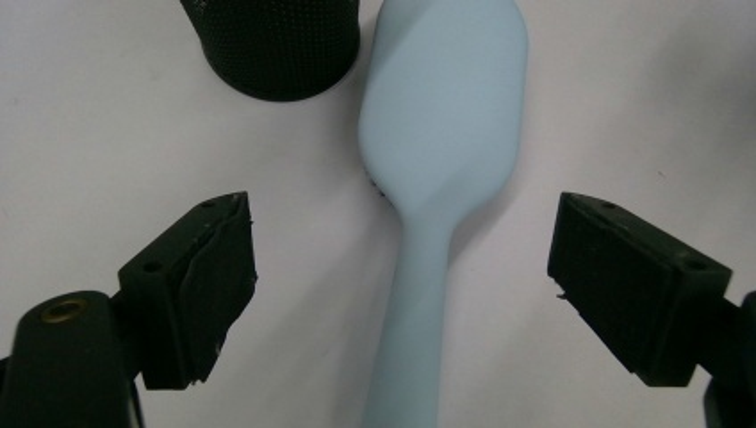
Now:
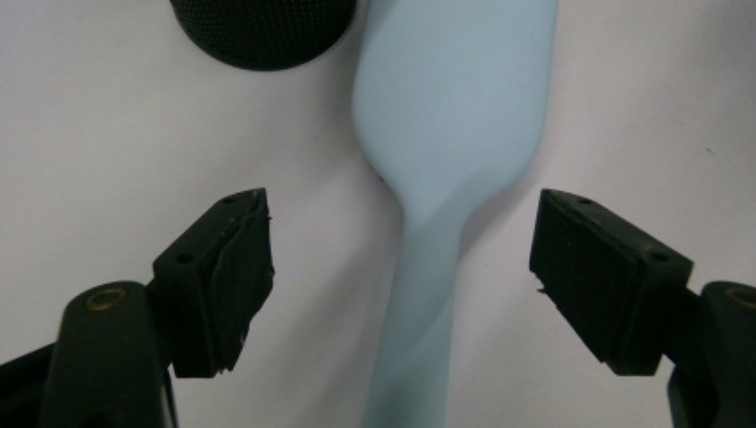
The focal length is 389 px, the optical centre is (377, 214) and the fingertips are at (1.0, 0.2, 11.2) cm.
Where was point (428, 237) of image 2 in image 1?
[420, 238]
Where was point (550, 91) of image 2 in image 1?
[524, 121]
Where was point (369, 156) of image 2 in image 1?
[372, 172]
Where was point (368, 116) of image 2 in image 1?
[370, 132]
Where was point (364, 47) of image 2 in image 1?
[371, 75]
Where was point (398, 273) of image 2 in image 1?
[395, 271]
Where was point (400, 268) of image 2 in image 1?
[397, 266]
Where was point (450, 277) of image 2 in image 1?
[441, 278]
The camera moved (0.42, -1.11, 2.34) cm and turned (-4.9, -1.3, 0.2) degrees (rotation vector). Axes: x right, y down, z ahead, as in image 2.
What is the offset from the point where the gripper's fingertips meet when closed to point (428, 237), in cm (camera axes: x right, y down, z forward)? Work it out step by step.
Same point in image 1: (420, 238)
Lens distortion: small
With the camera's turn undone = (420, 238) rotated by (4.9, 1.3, -0.2) degrees = (429, 205)
Parallax in y = 205 - 237 = -32 px
Pixels from centre = 205 - 214 = -9 px
Depth = (focal length × move down - pixels from centre × move ahead) / parallax = (389 × (-1.11) - (-9) × 2.34) / (-32) = (-431.79 - (-21.06)) / (-32) = -410.73 / (-32) = 12.8 cm
Right of the camera = (x - centre x) × depth / focal length = (428 - 377) × 12.8 / 389 = 1.7 cm
Down from the camera = (y - centre y) × depth / focal length = (237 - 214) × 12.8 / 389 = 0.8 cm
From the fingertips = (right, down, depth) - fingertips = (1.7, 0.8, 12.8) - (1.0, 0.2, 11.2) = (0.7, 0.6, 1.6) cm
Would closing now pinch that exact spot? maybe
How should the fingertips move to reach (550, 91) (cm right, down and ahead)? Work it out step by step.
Same point in image 1: (524, 121)
Lens distortion: small, but the point shifts too little to triangulate reliably
Depth ≈ 18.1 cm
Right of the camera = (x - centre x) × depth / focal length = (550 - 377) × 18.1 / 389 = 8.0 cm
Down from the camera = (y - centre y) × depth / focal length = (91 - 214) × 18.1 / 389 = -5.7 cm
From the fingertips = (right, down, depth) - fingertips = (8.0, -5.7, 18.1) - (1.0, 0.2, 11.2) = (7.0, -5.9, 6.9) cm
Would closing now pinch that exact spot? no
